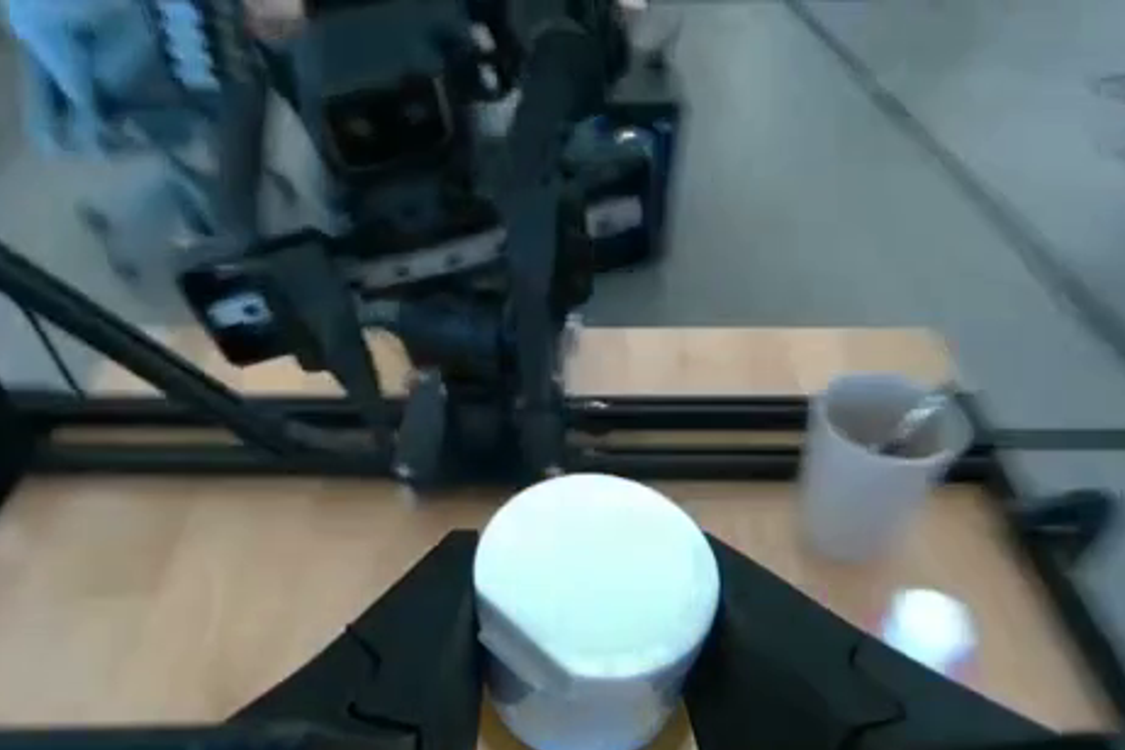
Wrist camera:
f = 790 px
<question>How wide must the gripper open to fit around the white cap at (595, 563)?</question>
<answer>It measures about 2.7cm.</answer>
